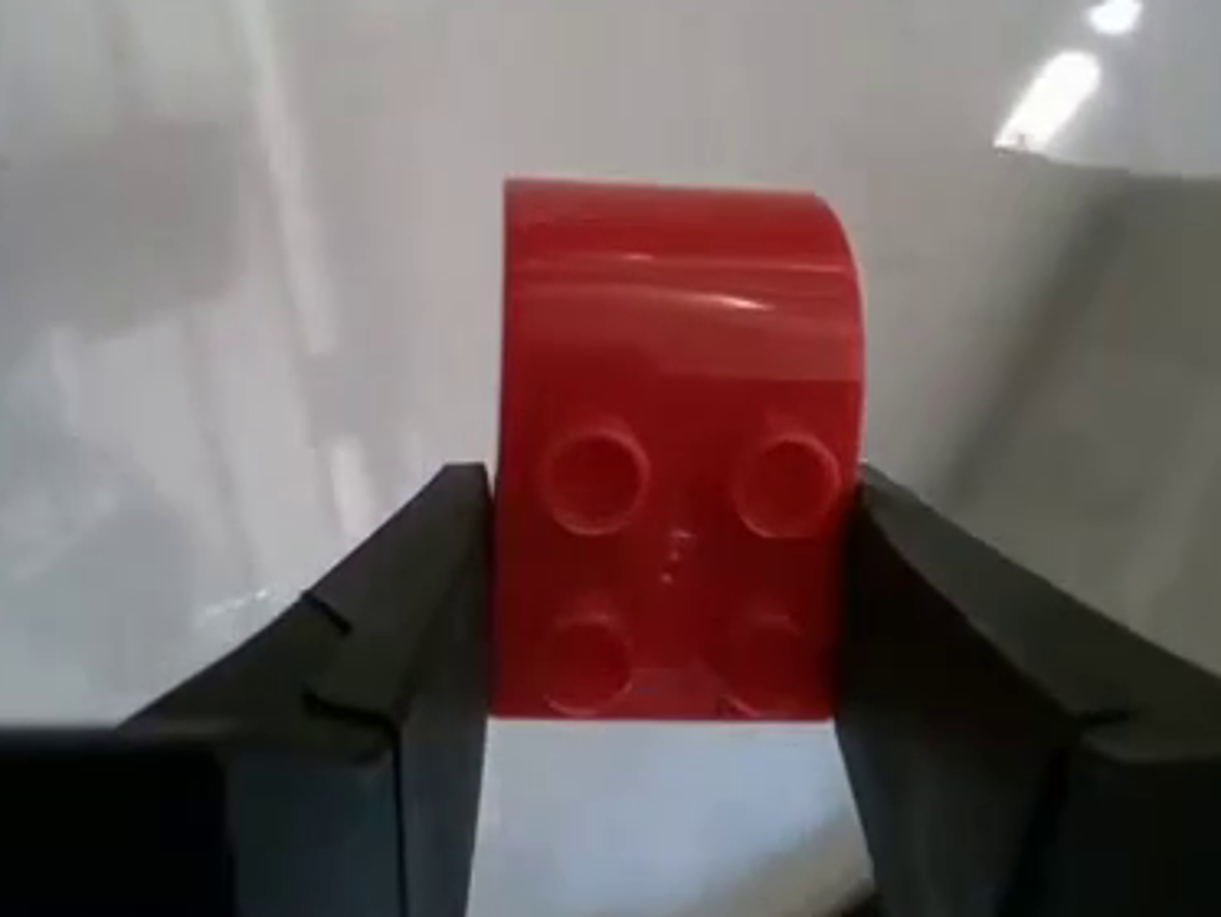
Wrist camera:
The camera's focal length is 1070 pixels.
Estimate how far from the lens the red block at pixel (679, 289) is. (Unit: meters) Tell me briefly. From the viewpoint of this photo, the red block at pixel (679, 289) is 0.091 m away.
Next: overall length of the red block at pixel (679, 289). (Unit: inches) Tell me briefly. End to end, the red block at pixel (679, 289) spans about 1.9 in.
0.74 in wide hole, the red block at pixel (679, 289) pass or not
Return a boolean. false
